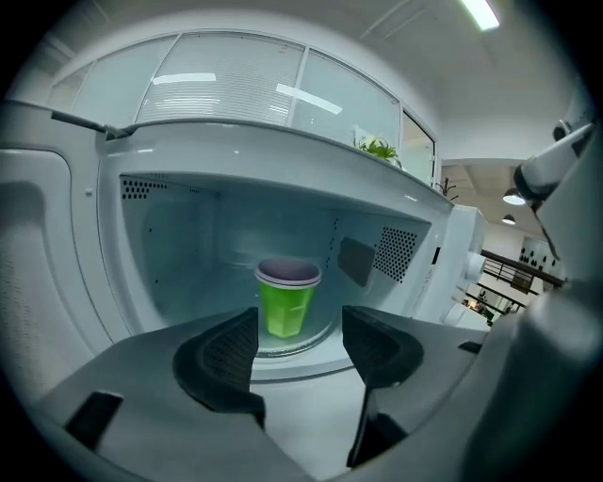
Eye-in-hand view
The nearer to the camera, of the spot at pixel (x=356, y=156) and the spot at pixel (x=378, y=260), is the spot at pixel (x=356, y=156).
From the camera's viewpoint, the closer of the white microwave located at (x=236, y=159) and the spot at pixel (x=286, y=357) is the white microwave located at (x=236, y=159).
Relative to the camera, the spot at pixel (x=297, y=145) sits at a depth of 6.9 cm.
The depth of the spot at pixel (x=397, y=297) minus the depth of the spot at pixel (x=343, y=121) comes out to -76.1 cm.
